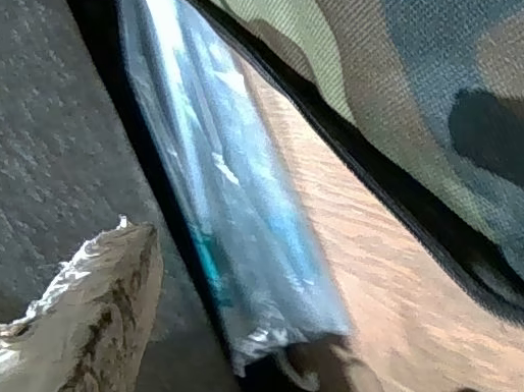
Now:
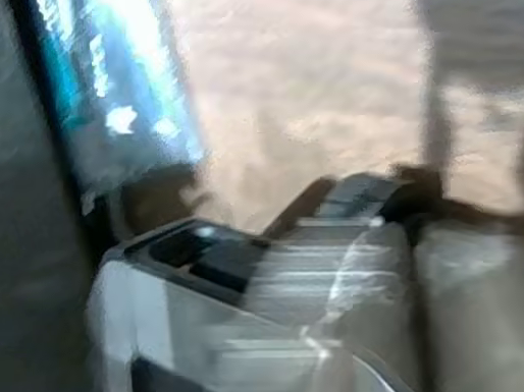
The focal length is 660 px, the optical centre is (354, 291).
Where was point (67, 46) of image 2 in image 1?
[211, 226]
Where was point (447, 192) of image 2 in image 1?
out of view
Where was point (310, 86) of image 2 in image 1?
[449, 301]
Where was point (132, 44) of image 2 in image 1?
[270, 225]
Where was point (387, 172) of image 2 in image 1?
out of view
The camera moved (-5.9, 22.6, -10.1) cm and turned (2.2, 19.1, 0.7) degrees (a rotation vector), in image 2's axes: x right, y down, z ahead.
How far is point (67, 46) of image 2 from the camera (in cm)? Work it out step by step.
Match in image 1: (211, 226)
Lens distortion: small
Without the rotation = (211, 226) rotated by (-2.2, -19.1, -0.7) degrees = (-48, 248)
Parallax in y = 248 − 46 = 202 px
Pixels from centre = 248 − 291 = -43 px
Depth = (focal length × move down − pixels from centre × move ahead) ÷ parallax = (660 × 22.6 − (-43) × (-10.1)) ÷ 202 = (14916 − 434.3) ÷ 202 = 14481.7 ÷ 202 = 71.7 cm
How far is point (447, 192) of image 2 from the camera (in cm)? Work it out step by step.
Match in image 1: out of view, so can't triangulate
Estimated depth ≈ 59.7 cm
